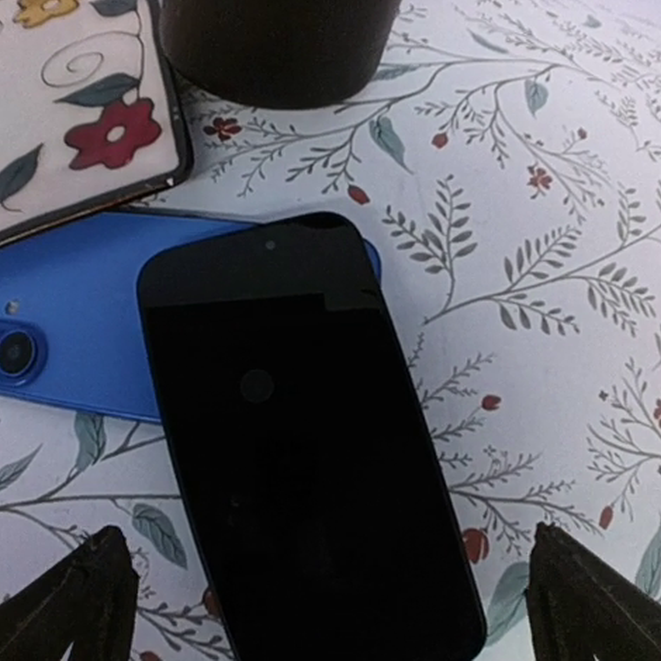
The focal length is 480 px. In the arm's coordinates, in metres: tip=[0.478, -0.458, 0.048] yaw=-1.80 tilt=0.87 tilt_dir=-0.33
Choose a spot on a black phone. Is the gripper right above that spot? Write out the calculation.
Black phone: pixel (293, 422)
Where the gripper would land: (319, 551)
Offset right in the image: about -0.007 m
Offset up in the image: about 0.036 m
Image right, in the arm's axes = (cos(yaw), sin(yaw)) = (cos(-1.80), sin(-1.80)) = (-0.227, -0.974)
Image up, in the arm's axes = (-sin(yaw), cos(yaw)) = (0.974, -0.227)
Move = offset right * image right + offset up * image up = -0.007 * (-0.227, -0.974) + 0.036 * (0.974, -0.227) = (0.037, -0.001) m
New position = tip + move = (0.478, -0.458) + (0.037, -0.001) = (0.515, -0.459) m
Length of the move = sqrt(0.037^2 + (-0.001)^2) = 0.037 m
Lined up (within 0.02 m)? 0.037 >= 0.02, so no
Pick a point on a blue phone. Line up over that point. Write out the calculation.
Blue phone: pixel (54, 329)
Where the gripper would land: (319, 551)
Offset right in the image: about -0.087 m
Offset up in the image: about 0.062 m
Image right, in the arm's axes = (cos(yaw), sin(yaw)) = (cos(-1.80), sin(-1.80)) = (-0.227, -0.974)
Image up, in the arm's axes = (-sin(yaw), cos(yaw)) = (0.974, -0.227)
Move = offset right * image right + offset up * image up = -0.087 * (-0.227, -0.974) + 0.062 * (0.974, -0.227) = (0.080, 0.071) m
New position = tip + move = (0.478, -0.458) + (0.080, 0.071) = (0.558, -0.387) m
Length of the move = sqrt(0.080^2 + 0.071^2) = 0.107 m
Lined up before the move (within 0.02 m)? 0.107 >= 0.02, so no
